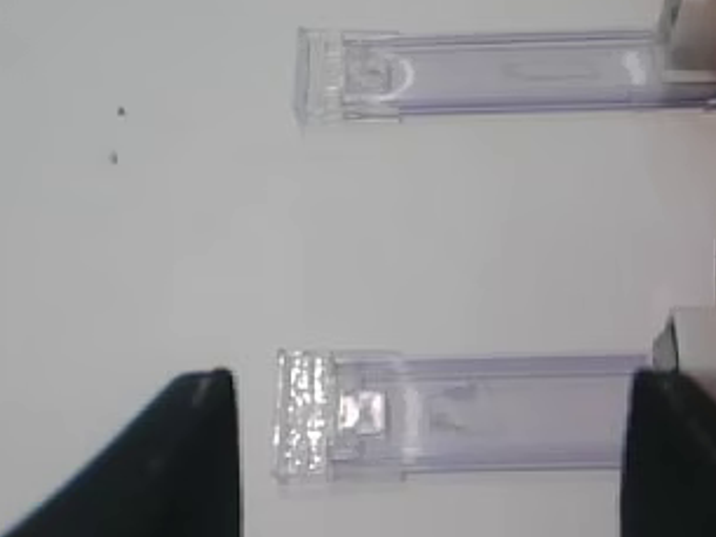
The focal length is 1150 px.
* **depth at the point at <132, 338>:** 0.359 meters
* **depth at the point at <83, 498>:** 0.093 meters
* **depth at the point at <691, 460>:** 0.096 meters
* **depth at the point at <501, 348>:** 0.347 meters
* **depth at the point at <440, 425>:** 0.337 meters
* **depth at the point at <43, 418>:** 0.349 meters
